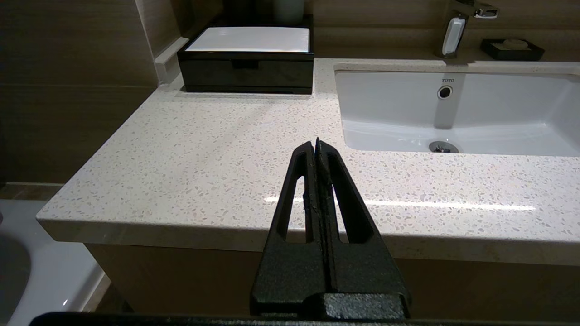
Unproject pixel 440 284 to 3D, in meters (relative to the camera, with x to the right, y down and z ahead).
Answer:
(0.178, 0.140, 0.344)

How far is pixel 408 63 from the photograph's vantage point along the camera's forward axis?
0.607m

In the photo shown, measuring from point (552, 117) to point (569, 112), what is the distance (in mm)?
36

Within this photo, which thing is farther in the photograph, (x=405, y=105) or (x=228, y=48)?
(x=405, y=105)

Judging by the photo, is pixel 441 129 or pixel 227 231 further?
pixel 441 129

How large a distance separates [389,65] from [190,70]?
0.393 meters

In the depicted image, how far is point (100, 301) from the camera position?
0.489 meters

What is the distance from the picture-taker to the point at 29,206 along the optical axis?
1.996 ft

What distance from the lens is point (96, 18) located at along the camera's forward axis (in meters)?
0.457

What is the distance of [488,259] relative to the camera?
0.932ft

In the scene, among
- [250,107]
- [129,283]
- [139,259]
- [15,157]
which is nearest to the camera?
[139,259]

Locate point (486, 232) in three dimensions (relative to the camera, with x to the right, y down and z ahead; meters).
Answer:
(0.182, 0.061, 0.269)

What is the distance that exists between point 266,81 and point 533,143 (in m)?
0.578

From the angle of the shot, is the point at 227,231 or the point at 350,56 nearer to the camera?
the point at 227,231

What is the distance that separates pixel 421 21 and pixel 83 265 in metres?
0.826

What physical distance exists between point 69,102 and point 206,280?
45.9 centimetres

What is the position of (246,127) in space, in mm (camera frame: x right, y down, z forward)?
(-61, -55, 414)

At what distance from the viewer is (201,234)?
29.0 centimetres

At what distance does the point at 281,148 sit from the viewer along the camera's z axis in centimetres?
37.3

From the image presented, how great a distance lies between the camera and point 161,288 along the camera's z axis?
390 mm

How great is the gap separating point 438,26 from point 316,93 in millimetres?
376

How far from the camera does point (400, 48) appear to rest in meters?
0.658

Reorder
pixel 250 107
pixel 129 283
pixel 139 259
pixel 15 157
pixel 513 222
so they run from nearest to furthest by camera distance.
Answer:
pixel 513 222 → pixel 139 259 → pixel 129 283 → pixel 250 107 → pixel 15 157
